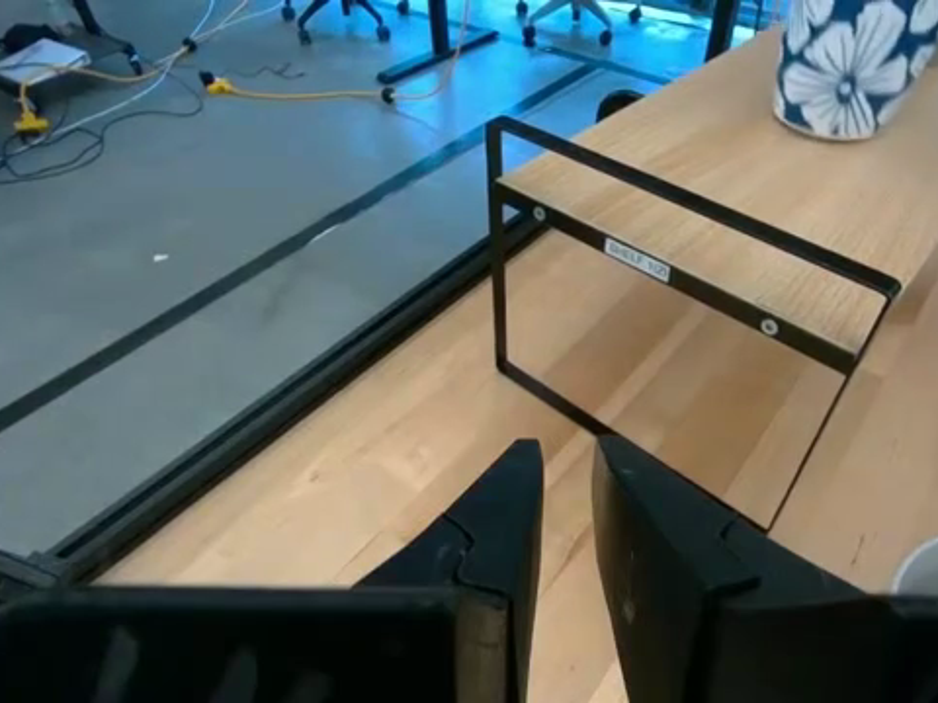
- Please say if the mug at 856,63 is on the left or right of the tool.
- Right.
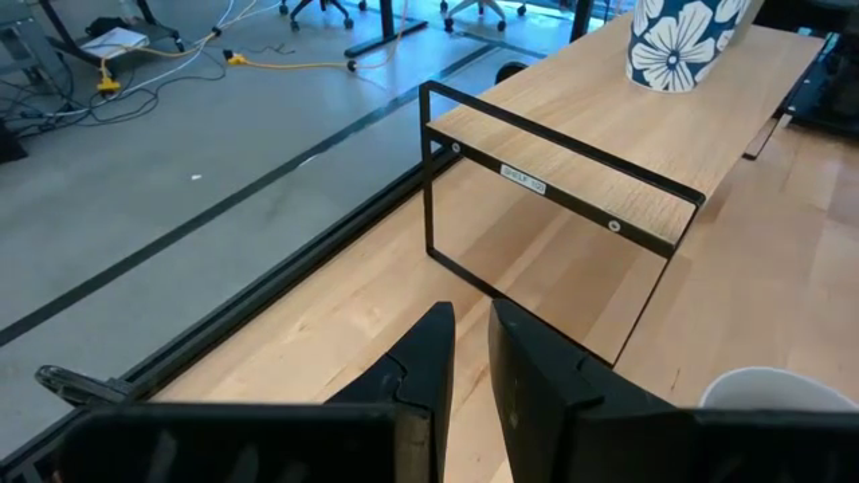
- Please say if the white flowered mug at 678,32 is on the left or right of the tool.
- Right.
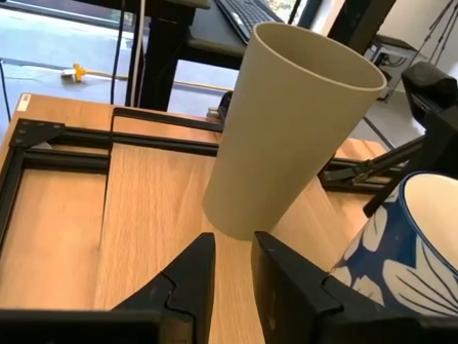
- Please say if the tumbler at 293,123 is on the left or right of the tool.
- Right.
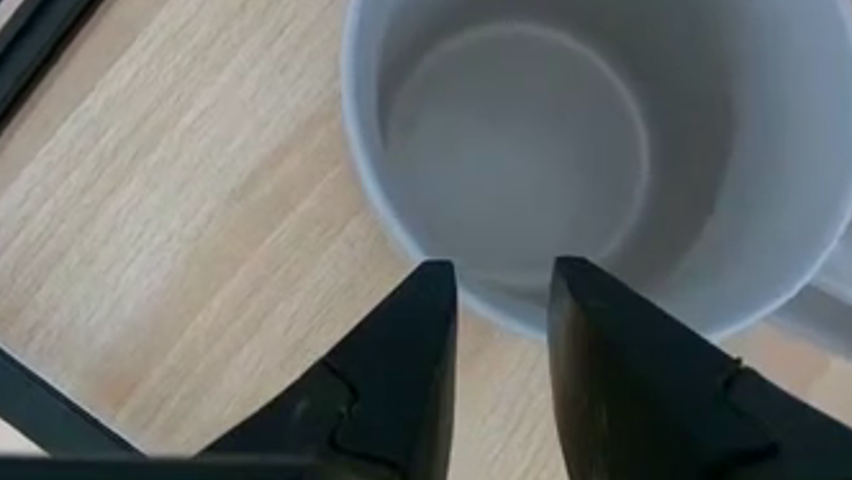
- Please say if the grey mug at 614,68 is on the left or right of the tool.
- Right.
